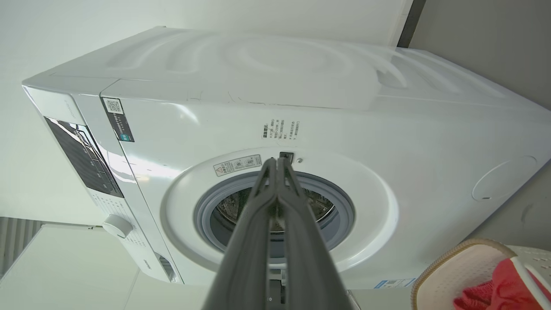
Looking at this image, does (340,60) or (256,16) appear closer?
(340,60)

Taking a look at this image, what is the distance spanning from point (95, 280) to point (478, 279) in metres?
1.575

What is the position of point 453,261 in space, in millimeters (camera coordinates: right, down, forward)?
(355, 215, 402)

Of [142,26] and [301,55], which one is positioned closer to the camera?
[301,55]

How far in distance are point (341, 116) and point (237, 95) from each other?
0.455ft

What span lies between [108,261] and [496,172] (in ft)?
5.365

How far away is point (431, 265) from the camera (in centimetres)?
43.9

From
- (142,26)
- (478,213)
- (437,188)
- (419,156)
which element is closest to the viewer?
(419,156)

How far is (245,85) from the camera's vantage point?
12.20 inches

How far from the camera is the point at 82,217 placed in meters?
1.278

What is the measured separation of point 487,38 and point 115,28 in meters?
1.115

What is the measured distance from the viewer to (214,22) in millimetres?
735

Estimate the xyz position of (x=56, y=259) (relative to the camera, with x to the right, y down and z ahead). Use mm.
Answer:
(-1206, 594, 1105)

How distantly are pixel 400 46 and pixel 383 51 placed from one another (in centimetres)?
23.9

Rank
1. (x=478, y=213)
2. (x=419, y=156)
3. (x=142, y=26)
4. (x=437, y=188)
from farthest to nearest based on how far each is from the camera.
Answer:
(x=142, y=26) → (x=478, y=213) → (x=437, y=188) → (x=419, y=156)

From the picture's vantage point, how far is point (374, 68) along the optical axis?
1.499 feet

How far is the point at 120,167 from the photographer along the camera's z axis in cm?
33.2

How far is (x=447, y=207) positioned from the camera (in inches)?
15.93

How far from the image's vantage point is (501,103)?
0.344m

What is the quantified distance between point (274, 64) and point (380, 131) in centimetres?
23.2

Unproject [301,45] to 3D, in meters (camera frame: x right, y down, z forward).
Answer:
(0.076, -0.299, 0.589)

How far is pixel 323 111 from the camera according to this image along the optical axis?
0.273 meters
